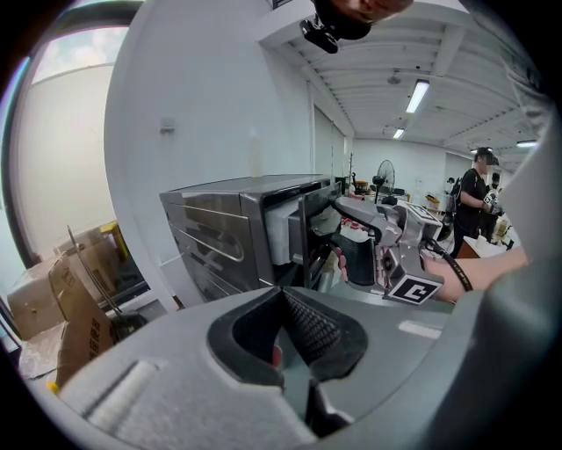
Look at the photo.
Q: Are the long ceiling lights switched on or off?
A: Switched on.
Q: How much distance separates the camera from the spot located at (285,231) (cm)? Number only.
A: 15.7
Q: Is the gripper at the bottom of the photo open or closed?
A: The gripper is open, with a gap between its two black fingers.
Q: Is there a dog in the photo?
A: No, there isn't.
